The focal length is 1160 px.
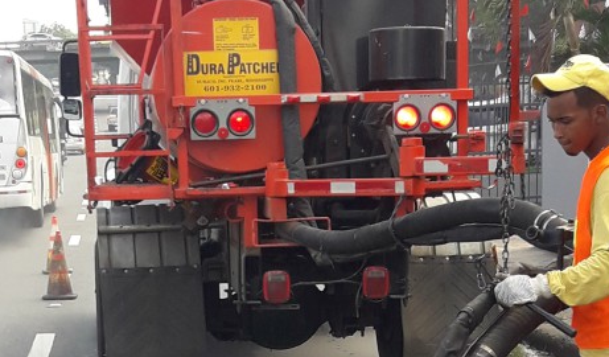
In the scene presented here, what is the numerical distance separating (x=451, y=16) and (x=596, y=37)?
14190 mm

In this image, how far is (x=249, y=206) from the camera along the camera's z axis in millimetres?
6387

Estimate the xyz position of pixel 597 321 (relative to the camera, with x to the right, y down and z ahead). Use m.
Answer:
(1.03, 0.50, 4.07)

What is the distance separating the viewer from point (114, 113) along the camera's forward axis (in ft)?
42.0

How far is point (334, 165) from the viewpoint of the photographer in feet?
21.3

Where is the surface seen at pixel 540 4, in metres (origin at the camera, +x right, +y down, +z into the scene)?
(4.61, -3.38, 22.70)

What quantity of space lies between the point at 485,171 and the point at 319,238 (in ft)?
3.05

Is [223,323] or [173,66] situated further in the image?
[223,323]

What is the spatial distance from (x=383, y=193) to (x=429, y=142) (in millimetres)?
543

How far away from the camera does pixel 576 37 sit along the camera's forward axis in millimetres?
21933

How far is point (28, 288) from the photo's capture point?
530 inches

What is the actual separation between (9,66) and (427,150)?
46.9ft

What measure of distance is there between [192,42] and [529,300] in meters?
2.93

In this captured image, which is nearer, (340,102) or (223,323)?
(340,102)

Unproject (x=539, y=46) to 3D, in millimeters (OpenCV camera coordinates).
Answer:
(4581, -2559, 22677)

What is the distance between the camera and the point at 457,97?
6.38 m

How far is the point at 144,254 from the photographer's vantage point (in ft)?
22.3

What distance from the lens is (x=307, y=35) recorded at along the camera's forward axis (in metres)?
6.52

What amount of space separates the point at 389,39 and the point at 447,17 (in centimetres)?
68

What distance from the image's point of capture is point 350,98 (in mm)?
6267
